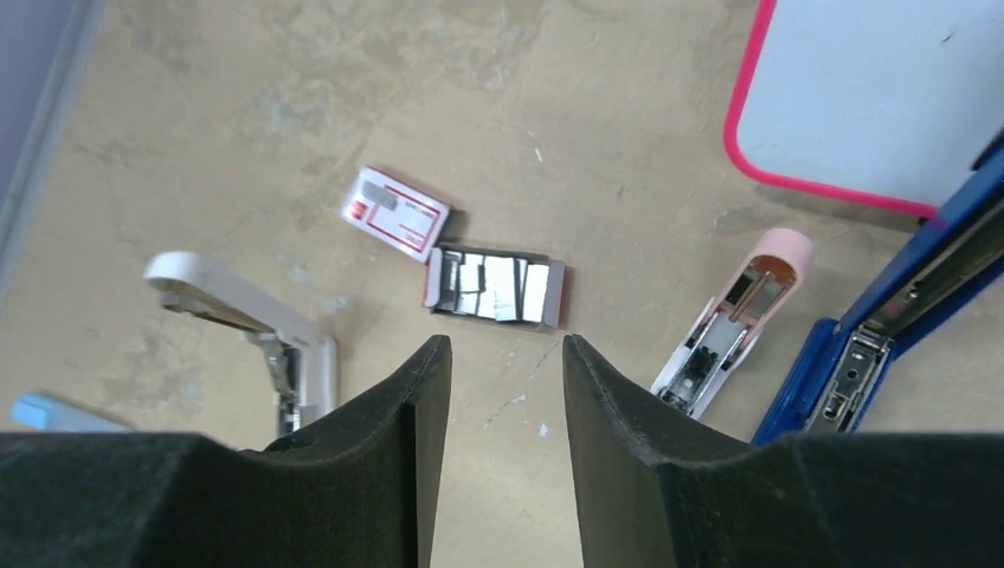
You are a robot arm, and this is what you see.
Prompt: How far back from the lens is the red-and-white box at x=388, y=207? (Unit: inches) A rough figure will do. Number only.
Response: 12

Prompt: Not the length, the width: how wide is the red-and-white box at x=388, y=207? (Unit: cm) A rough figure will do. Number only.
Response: 4

